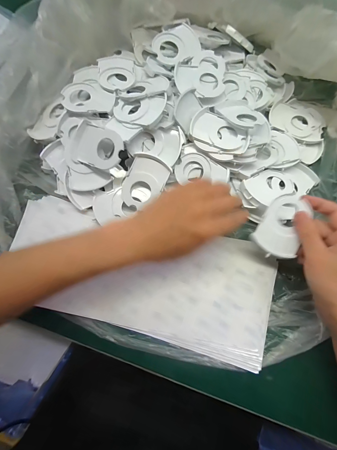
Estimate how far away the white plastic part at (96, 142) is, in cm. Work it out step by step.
Opposite edges: (70, 141), (120, 160)
Real size ~ 7.4 cm
Size in pixels = sqrt((120 - 70)**2 + (160 - 141)**2) = 53 px
Focal length ~ 200 px
Distance = focal length * real size / size in pixels = 200 * 7.4 / 53 = 27.9 cm
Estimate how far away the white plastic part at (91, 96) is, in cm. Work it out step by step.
Opposite edges: (61, 94), (115, 97)
Real size ~ 7.9 cm
Size in pixels = sqrt((115 - 61)**2 + (97 - 94)**2) = 54 px
Distance = focal length * real size / size in pixels = 200 * 7.9 / 54 = 29.3 cm
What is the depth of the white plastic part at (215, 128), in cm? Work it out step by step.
Opposite edges: (192, 118), (246, 150)
Real size ~ 9.0 cm
Size in pixels = sqrt((246 - 192)**2 + (150 - 118)**2) = 63 px
Distance = focal length * real size / size in pixels = 200 * 9.0 / 63 = 28.6 cm
